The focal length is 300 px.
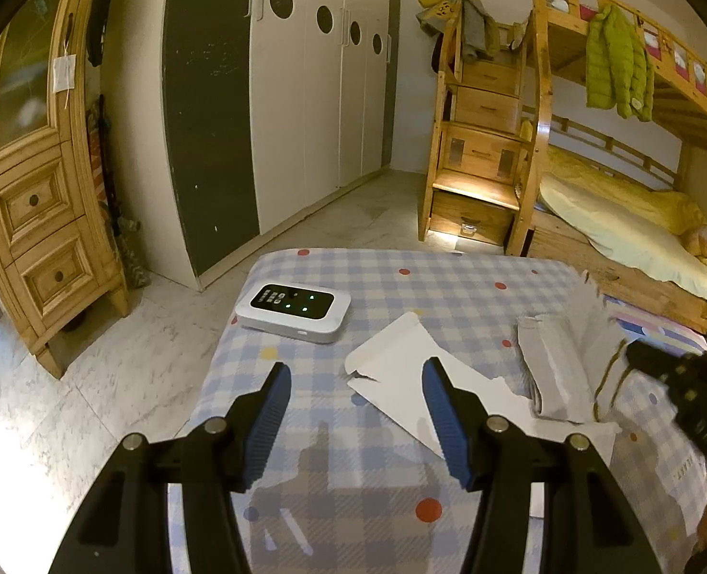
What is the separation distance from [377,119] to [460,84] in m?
0.761

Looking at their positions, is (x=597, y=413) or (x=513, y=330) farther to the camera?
(x=513, y=330)

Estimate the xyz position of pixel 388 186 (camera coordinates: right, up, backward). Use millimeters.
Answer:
(256, 747, -2091)

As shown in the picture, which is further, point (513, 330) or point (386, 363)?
point (513, 330)

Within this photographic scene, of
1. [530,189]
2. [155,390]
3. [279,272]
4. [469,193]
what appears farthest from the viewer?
[469,193]

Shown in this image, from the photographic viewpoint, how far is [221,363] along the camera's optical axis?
0.219m

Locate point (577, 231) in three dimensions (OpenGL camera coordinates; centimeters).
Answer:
(95.8, 24.9, -98.3)

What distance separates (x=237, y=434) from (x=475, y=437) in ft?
0.221

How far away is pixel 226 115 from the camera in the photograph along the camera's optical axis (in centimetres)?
82.2

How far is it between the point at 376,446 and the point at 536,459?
118 millimetres

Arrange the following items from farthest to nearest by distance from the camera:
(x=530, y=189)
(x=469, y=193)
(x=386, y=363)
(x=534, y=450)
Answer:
(x=469, y=193), (x=530, y=189), (x=386, y=363), (x=534, y=450)

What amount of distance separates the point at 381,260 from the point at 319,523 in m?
0.282

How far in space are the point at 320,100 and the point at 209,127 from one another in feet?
2.411

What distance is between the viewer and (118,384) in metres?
0.621

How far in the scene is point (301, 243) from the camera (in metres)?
1.299

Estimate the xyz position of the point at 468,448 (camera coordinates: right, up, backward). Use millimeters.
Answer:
(31, -44, -67)

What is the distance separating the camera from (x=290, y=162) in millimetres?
1255

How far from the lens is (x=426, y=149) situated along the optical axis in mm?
2384

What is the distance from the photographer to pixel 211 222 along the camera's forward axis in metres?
0.947

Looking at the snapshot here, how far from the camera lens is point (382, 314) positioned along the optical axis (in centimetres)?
26.5

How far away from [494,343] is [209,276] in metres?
1.020

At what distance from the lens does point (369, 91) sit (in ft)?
5.682

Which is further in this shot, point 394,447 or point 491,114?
point 491,114
